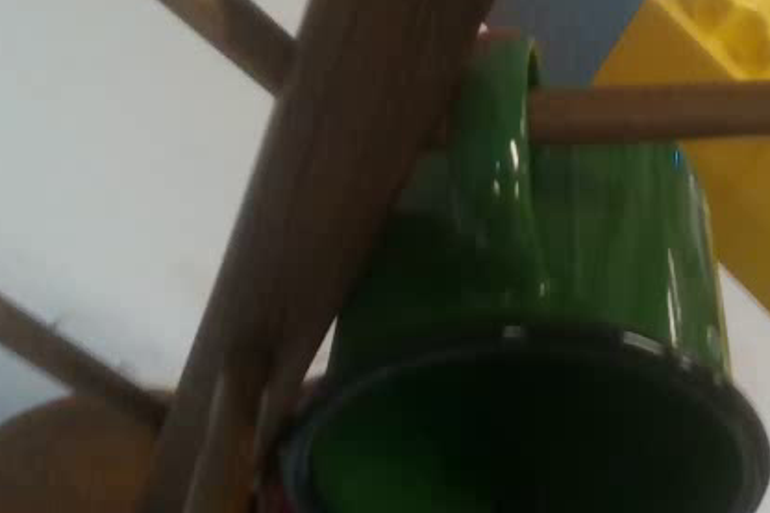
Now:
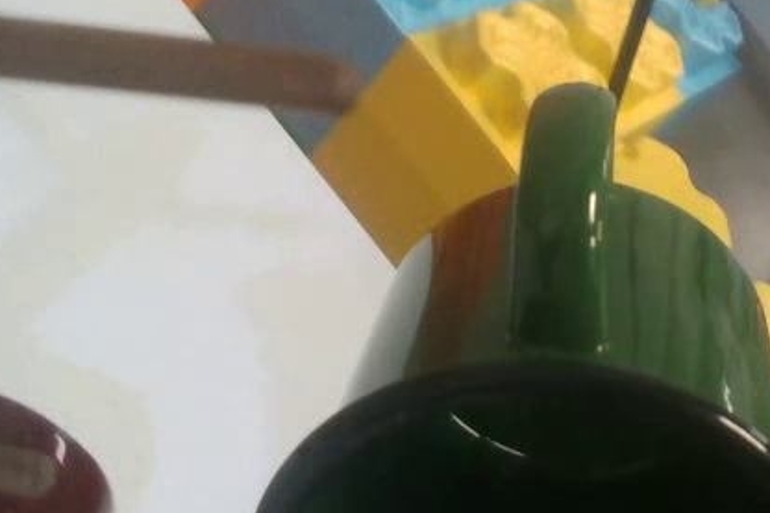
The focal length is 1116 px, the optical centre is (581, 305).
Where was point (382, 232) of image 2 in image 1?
hidden
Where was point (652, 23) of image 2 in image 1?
out of view
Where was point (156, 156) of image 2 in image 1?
hidden
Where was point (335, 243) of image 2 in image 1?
hidden
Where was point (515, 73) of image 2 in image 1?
[756, 11]
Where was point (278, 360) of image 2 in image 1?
hidden
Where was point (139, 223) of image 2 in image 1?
hidden
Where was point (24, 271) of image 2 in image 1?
hidden
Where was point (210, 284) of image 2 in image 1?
hidden
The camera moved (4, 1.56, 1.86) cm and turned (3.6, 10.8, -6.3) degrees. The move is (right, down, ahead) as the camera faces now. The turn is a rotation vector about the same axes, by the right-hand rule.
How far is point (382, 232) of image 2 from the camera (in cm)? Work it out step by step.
In image 1: hidden, so can't triangulate
Estimated depth ≈ 91.3 cm
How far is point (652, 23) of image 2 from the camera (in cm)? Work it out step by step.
In image 1: out of view, so can't triangulate
Estimated depth ≈ 101.2 cm
